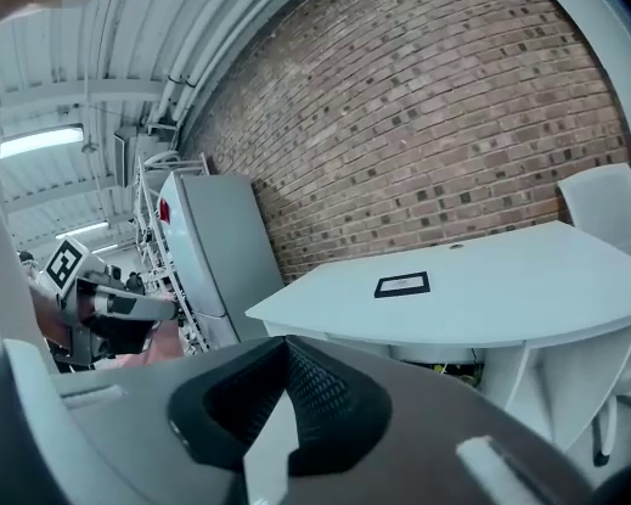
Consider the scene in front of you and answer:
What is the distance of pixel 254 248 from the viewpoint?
115.7 cm

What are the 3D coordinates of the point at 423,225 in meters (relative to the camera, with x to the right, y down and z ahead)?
(0.496, -0.119, 0.791)

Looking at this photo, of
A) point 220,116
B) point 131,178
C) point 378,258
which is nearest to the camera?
point 378,258

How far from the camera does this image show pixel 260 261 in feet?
3.877

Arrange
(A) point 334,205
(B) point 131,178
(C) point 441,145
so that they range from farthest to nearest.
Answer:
1. (B) point 131,178
2. (A) point 334,205
3. (C) point 441,145

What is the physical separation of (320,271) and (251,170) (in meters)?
0.922

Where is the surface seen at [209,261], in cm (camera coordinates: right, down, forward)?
(-56.8, 4.8, 88.7)

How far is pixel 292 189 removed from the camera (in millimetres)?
1115

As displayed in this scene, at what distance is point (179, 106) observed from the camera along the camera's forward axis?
3.699 feet

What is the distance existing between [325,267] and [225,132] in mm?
1404

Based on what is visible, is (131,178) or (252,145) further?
(131,178)

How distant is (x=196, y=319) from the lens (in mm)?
1181

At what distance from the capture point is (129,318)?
137mm

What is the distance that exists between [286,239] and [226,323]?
674 millimetres

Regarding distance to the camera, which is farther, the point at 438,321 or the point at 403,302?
the point at 403,302

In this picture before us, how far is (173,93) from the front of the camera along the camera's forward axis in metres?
1.017

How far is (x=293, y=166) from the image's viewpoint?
1058 mm

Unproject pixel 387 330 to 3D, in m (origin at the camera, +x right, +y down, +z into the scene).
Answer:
(0.158, 0.167, 0.376)

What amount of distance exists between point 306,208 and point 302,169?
23.7cm

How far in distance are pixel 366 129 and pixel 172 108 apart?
190.5 centimetres

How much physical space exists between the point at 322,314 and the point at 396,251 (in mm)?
562

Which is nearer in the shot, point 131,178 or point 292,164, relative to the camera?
point 292,164

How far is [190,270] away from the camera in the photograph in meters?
0.938
